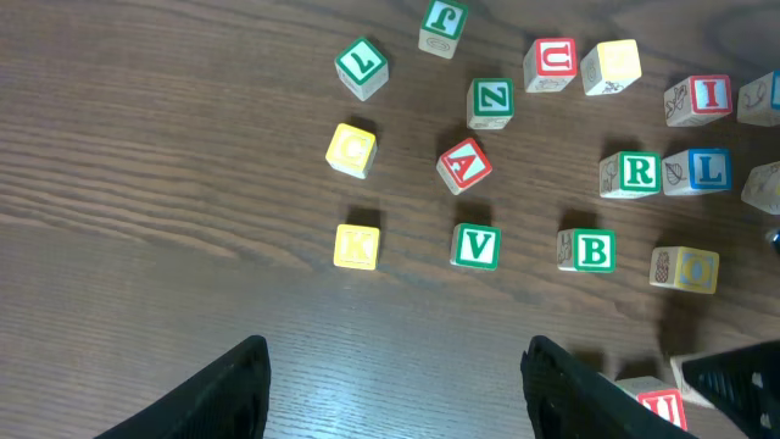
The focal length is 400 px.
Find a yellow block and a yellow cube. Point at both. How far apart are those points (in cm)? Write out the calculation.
Yellow block: at (356, 251), depth ≈ 28.4 cm
Yellow cube: at (350, 154), depth ≈ 29.2 cm
Difference across the image ≈ 7.1 cm
Depth difference = 29.2 - 28.4 = 0.8 cm
Total distance = sqrt(difference across the image^2 + depth difference^2) = sqrt(7.1^2 + 0.8^2) = 7.1 cm
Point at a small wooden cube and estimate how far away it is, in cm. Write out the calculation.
Pixel: (611, 66)
Edge pixels: (606, 42), (615, 93)
Size in pixels = sqrt((615 - 606)^2 + (93 - 42)^2) = 52 px
Real size ≈ 4.0 cm
Distance = focal length * real size / size in pixels = 400 * 4.0 / 52 = 30.8 cm
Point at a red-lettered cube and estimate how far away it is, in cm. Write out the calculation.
Pixel: (464, 166)
Edge pixels: (451, 149), (474, 183)
Size in pixels = sqrt((474 - 451)^2 + (183 - 149)^2) = 41 px
Real size ≈ 3.0 cm
Distance = focal length * real size / size in pixels = 400 * 3.0 / 41 = 29.3 cm
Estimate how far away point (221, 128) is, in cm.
32.6
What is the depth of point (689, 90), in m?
0.295
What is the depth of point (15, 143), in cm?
32.7
